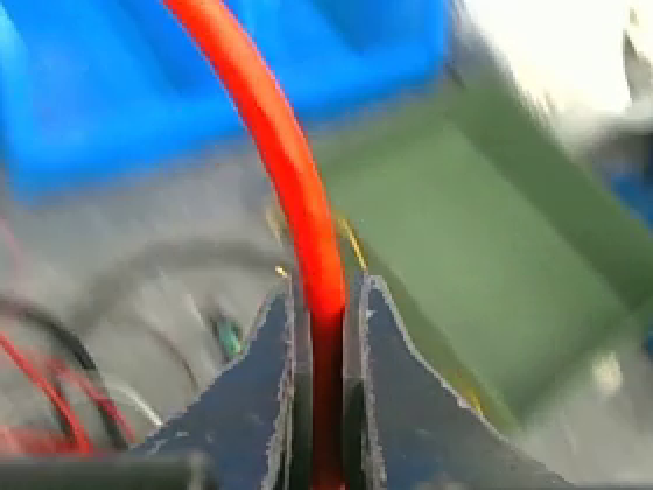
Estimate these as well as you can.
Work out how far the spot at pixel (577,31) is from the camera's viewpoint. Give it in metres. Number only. 0.641
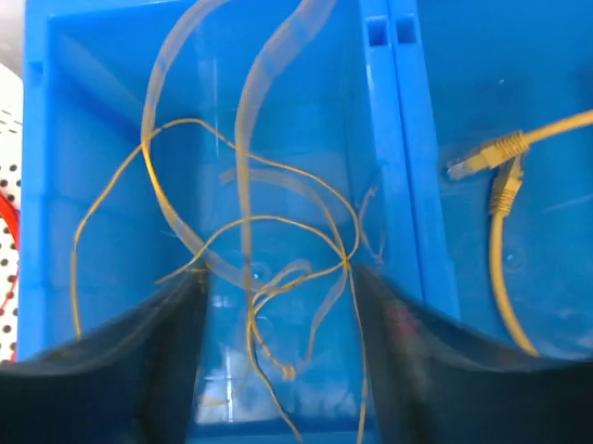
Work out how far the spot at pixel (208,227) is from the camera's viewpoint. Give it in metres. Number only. 0.267
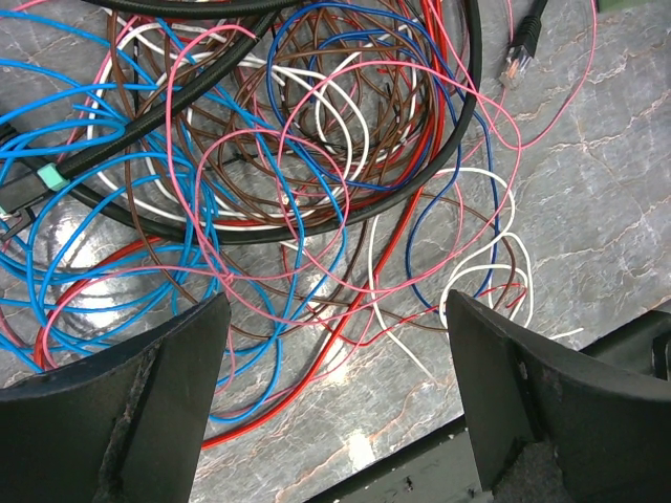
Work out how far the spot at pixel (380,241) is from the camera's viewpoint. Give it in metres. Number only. 0.219
